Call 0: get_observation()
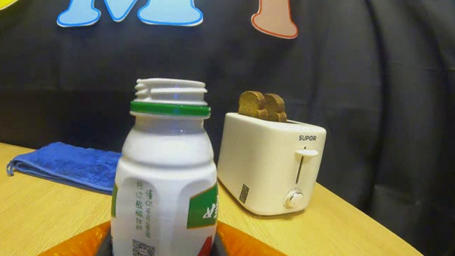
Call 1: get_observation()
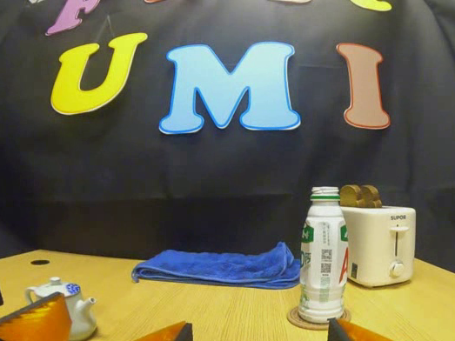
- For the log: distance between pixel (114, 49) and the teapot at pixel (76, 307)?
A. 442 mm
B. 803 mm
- B
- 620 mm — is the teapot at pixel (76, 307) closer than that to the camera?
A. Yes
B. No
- A
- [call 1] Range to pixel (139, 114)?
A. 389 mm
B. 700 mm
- B
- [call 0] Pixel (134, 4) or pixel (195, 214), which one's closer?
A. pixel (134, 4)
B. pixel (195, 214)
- B
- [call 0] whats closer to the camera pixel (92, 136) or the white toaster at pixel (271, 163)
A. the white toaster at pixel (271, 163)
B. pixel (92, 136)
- A
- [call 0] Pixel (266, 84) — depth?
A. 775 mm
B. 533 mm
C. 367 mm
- B
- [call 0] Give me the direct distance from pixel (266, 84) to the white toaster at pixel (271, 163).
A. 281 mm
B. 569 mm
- A
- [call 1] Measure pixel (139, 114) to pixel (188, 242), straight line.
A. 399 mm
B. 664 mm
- A
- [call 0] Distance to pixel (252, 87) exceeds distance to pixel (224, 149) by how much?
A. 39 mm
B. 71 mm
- B
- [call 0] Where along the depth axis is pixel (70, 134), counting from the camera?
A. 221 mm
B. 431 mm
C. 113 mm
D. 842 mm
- B
